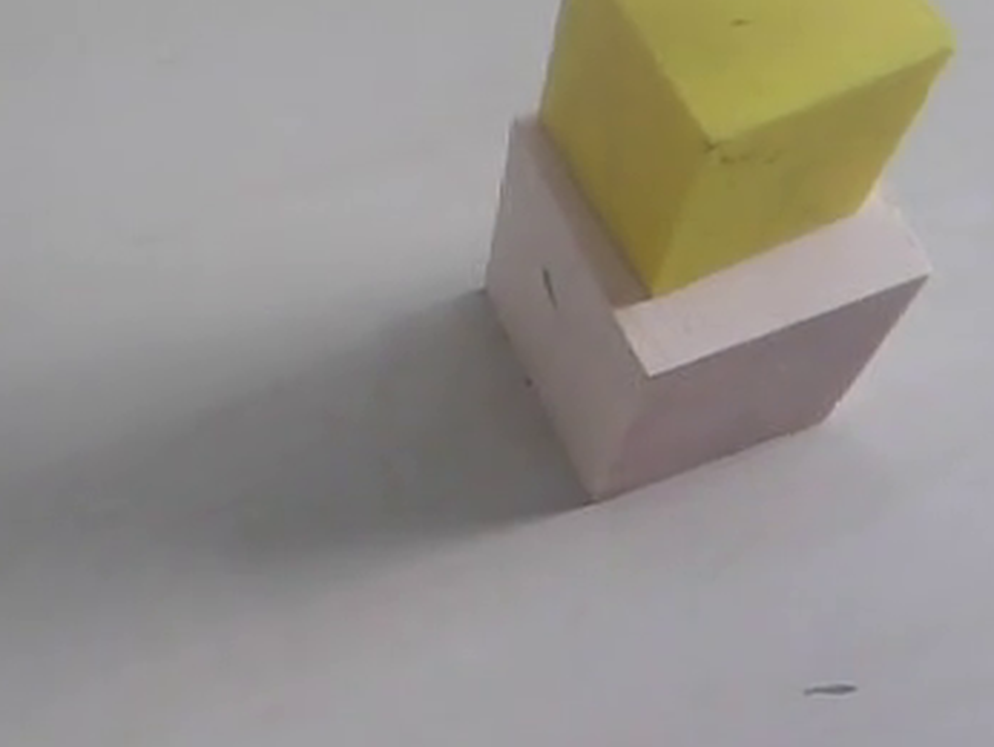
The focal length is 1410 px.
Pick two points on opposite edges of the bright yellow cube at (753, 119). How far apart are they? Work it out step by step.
Physical span ≈ 8.5 cm
Edge pixels: (544, 119), (912, 119)
Span in pixels = 912 − 544 = 368 px
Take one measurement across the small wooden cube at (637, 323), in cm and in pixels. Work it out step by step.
Physical span ≈ 10.8 cm
Edge pixels: (489, 291), (859, 372)
Span in pixels = √((859 − 489)² + (372 − 291)²) = 379 px
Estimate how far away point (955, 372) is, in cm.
42.7
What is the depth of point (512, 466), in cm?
41.3
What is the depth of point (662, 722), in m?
0.385
